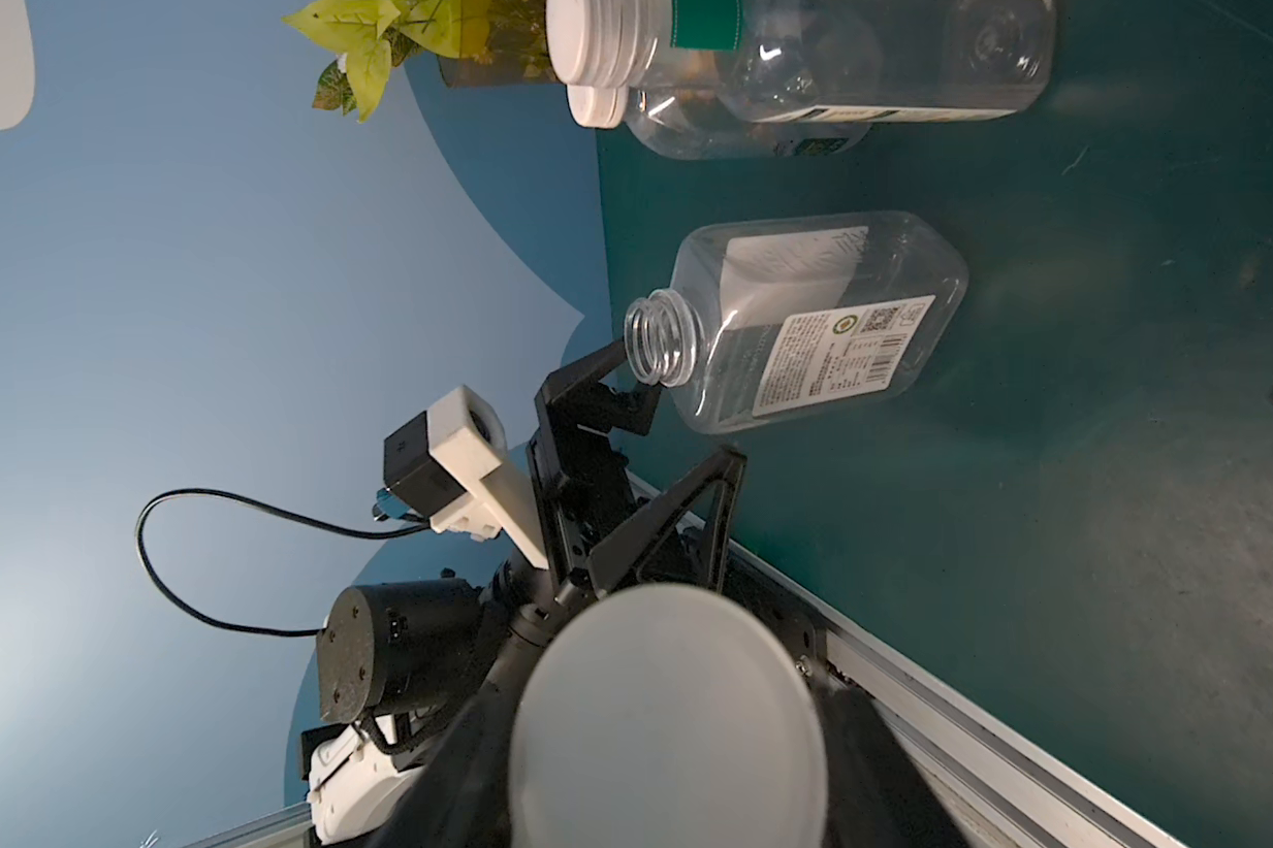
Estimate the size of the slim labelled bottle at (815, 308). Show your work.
Actual span ~ 16.7 cm
Edge pixels: (627, 349), (966, 276)
Span in the image = sqrt((966 - 627)**2 + (349 - 276)**2) = 347 px
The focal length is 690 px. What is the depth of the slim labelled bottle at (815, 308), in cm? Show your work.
Distance = focal length * actual span / span in the image = 690 * 16.7 / 347 = 33.2 cm
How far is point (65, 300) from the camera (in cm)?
63.3
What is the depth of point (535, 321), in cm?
82.7
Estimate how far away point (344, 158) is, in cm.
72.7
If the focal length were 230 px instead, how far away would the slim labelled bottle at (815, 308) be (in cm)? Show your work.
Distance = focal length * actual span / span in the image = 230 * 16.7 / 347 = 11.1 cm
